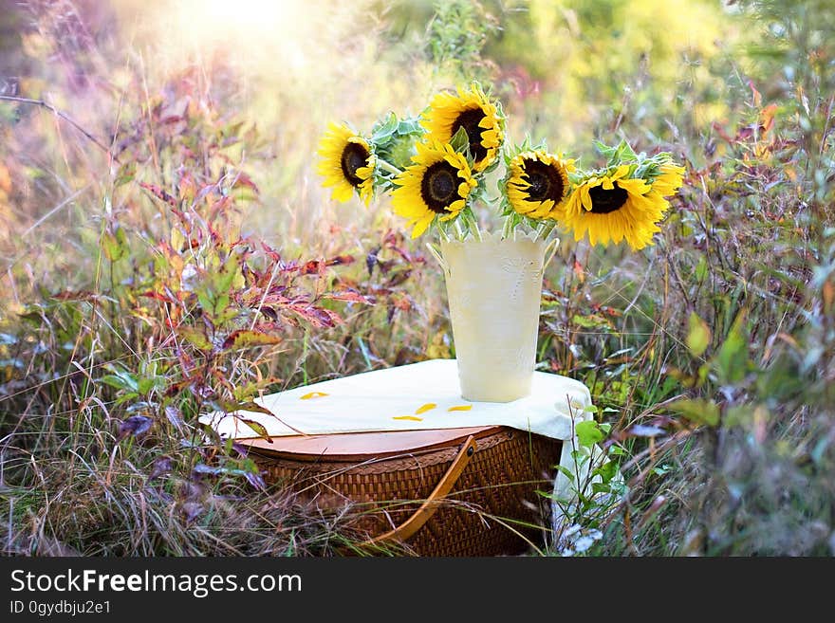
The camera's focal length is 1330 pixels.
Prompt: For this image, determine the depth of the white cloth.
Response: 1.90 m

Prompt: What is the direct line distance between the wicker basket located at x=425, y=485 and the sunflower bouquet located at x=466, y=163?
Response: 0.43 m

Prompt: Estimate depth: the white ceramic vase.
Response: 1.85 m

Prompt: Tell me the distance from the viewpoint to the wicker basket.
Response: 1.73 m

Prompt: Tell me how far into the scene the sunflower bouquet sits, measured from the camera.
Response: 1.75 m

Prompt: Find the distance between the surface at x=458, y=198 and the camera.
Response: 1.78 m

